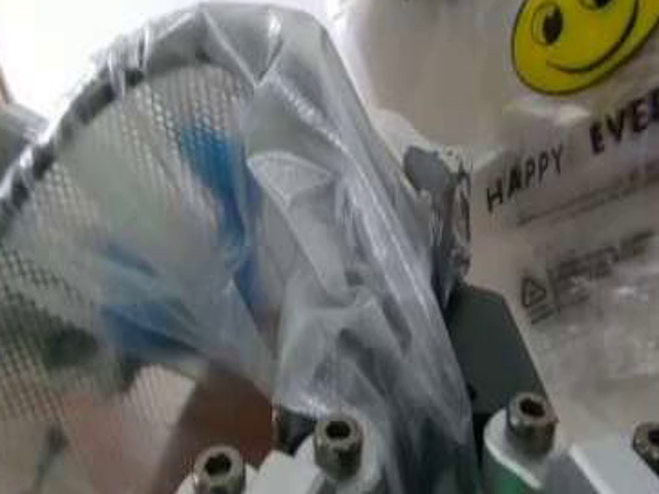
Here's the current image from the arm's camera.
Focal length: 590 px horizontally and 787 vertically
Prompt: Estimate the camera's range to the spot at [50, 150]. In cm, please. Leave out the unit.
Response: 20.2

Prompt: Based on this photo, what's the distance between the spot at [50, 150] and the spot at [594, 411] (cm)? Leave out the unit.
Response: 40.5

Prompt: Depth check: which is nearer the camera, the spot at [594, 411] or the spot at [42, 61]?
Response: spot at [594, 411]

